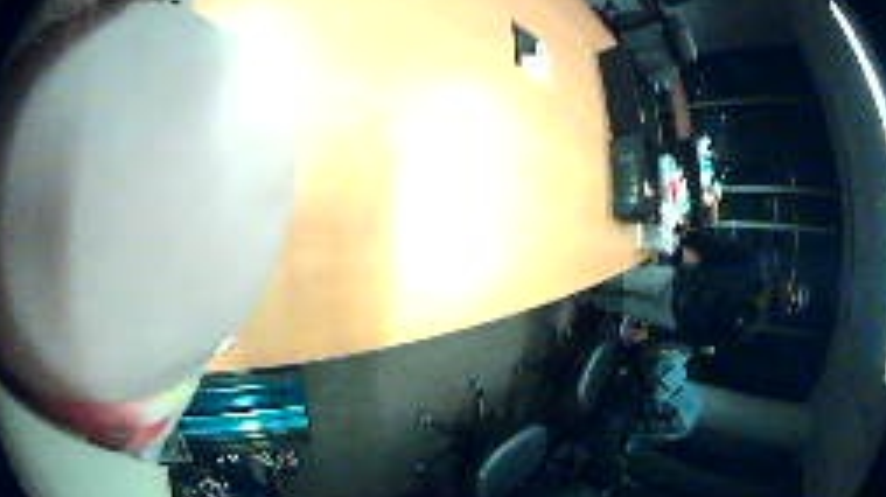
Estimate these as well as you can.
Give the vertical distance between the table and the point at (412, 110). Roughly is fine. 0 millimetres
